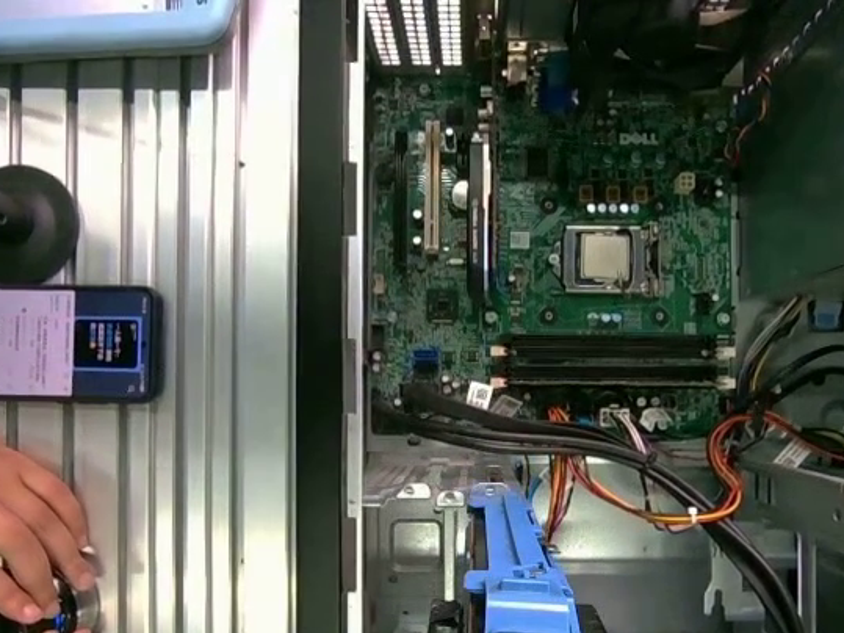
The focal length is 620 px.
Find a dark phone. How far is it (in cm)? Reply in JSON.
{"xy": [77, 343], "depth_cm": 41.4}
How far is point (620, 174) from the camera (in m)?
0.416
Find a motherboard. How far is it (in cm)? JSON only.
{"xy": [553, 246], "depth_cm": 41.3}
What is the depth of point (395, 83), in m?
0.416
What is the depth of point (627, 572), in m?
0.428
